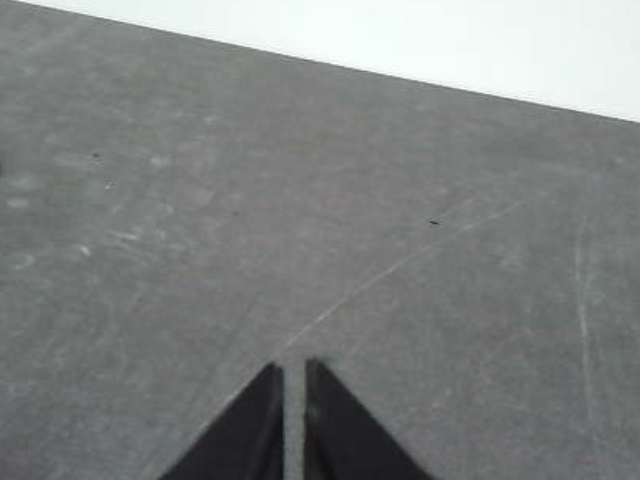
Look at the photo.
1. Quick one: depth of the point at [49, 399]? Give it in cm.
The point at [49, 399] sits about 28.2 cm away.
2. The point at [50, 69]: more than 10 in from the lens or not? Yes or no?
yes
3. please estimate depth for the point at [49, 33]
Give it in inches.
24.8 in or so.
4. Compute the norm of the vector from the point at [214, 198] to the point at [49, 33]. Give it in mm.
~308 mm
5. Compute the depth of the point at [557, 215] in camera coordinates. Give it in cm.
It's about 50.8 cm away.
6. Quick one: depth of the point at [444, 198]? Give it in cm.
Maybe 49.7 cm.
